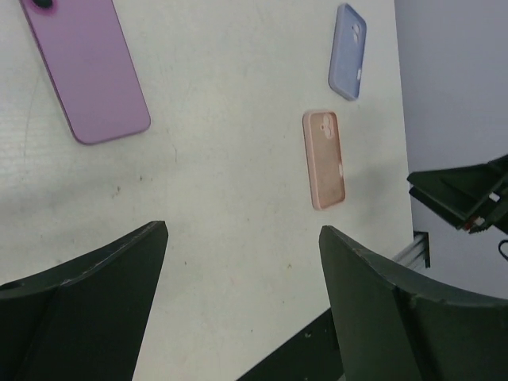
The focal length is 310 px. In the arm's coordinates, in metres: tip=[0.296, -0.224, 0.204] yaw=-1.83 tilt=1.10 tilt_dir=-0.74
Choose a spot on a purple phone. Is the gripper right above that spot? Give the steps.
Purple phone: at (78, 35)
Spot straight below the gripper: (114, 215)
Offset right in the image ~ -0.037 m
Offset up in the image ~ 0.155 m
Image right, in the arm's axes = (cos(yaw), sin(yaw)) = (cos(-1.83), sin(-1.83)) = (-0.256, -0.967)
Image up, in the arm's axes = (-sin(yaw), cos(yaw)) = (0.967, -0.256)
Move = offset right * image right + offset up * image up = -0.037 * (-0.256, -0.967) + 0.155 * (0.967, -0.256) = (0.159, -0.004) m
Target = tip + move = (0.296, -0.224) + (0.159, -0.004) = (0.455, -0.228) m
Distance to move = sqrt(0.159**2 + (-0.004)**2) = 0.159 m
Lined up (within 0.02 m)? 0.159 >= 0.02, so no
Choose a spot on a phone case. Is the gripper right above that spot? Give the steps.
Phone case: at (320, 123)
Spot straight below the gripper: (114, 215)
Offset right in the image ~ 0.304 m
Offset up in the image ~ 0.138 m
Image right, in the arm's axes = (cos(yaw), sin(yaw)) = (cos(-1.83), sin(-1.83)) = (-0.256, -0.967)
Image up, in the arm's axes = (-sin(yaw), cos(yaw)) = (0.967, -0.256)
Move = offset right * image right + offset up * image up = 0.304 * (-0.256, -0.967) + 0.138 * (0.967, -0.256) = (0.056, -0.329) m
Target = tip + move = (0.296, -0.224) + (0.056, -0.329) = (0.352, -0.553) m
Distance to move = sqrt(0.056**2 + (-0.329)**2) = 0.334 m
Lined up (within 0.02 m)? 0.334 >= 0.02, so no
